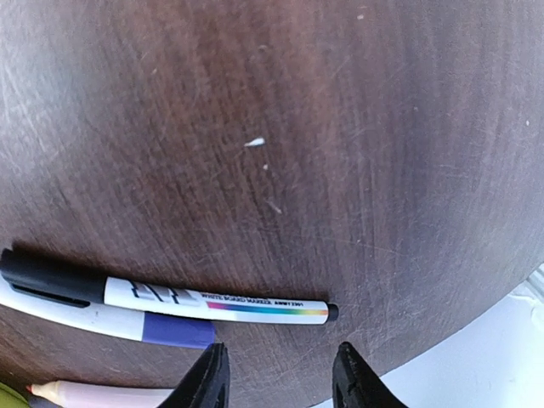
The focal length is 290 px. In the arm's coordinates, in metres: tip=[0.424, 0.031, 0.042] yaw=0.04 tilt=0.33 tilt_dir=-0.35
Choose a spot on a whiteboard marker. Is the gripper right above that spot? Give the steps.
Whiteboard marker: pixel (217, 303)
Where the gripper would land: (264, 312)
Error right in the image ≈ -0.018 m
Error up in the image ≈ 0.010 m
Image right, in the arm's axes = (cos(yaw), sin(yaw)) = (cos(0.04), sin(0.04)) = (0.999, 0.040)
Image up, in the arm's axes = (-sin(yaw), cos(yaw)) = (-0.040, 0.999)
Move = error right × image right + error up × image up = -0.018 × (0.999, 0.040) + 0.010 × (-0.040, 0.999) = (-0.018, 0.009) m
New position = tip + move = (0.424, 0.031) + (-0.018, 0.009) = (0.406, 0.040) m
Length of the move = √((-0.018)² + 0.009²) = 0.02012 m
Lined up (within 0.02 m)? 0.02012 ≥ 0.02, so no
